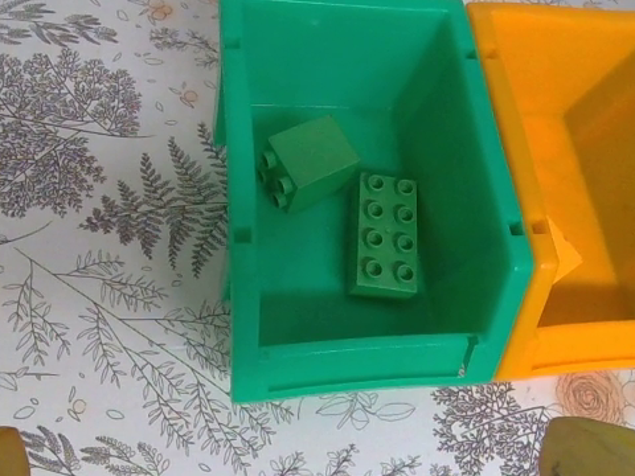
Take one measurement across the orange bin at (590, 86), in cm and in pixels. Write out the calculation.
Actual span ≈ 18.1 cm
Edge pixels: (578, 9), (604, 368)
Span in pixels = sqrt((604 - 578)^2 + (368 - 9)^2) = 360 px
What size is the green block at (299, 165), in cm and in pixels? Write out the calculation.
Actual span ≈ 4.9 cm
Edge pixels: (264, 186), (346, 139)
Span in pixels = sqrt((346 - 264)^2 + (186 - 139)^2) = 95 px
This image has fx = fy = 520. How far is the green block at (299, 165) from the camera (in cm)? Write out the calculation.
Depth = focal length * actual span / span in pixels = 520 * 4.9 / 95 = 26.8 cm
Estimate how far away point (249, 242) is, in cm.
19.1
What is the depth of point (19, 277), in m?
0.250
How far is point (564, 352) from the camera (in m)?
0.237
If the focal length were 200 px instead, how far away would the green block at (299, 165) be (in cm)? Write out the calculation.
Depth = focal length * actual span / span in pixels = 200 * 4.9 / 95 = 10.3 cm
